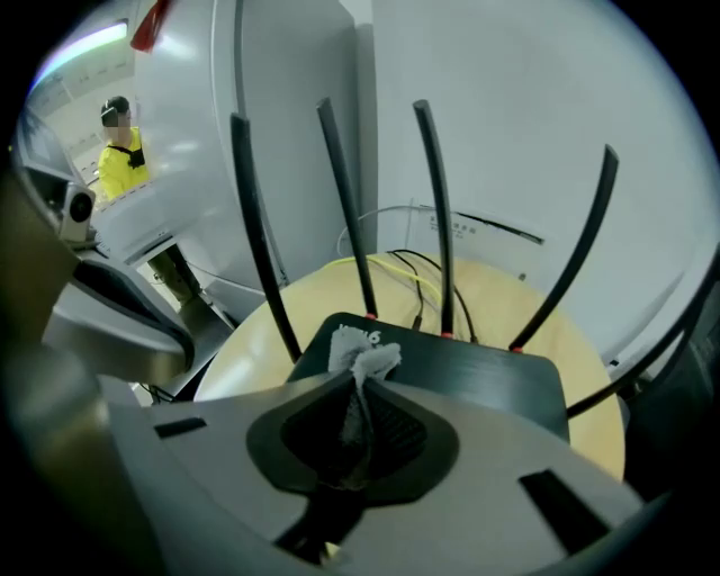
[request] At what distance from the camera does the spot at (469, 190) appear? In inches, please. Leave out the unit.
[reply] 11.6
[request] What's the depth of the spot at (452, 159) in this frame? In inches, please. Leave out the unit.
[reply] 10.9
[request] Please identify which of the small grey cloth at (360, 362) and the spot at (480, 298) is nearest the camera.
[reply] small grey cloth at (360, 362)
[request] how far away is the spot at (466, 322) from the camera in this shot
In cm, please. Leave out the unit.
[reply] 20.9
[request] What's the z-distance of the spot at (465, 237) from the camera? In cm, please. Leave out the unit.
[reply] 33.8
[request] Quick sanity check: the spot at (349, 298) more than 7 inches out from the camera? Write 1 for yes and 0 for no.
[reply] 1
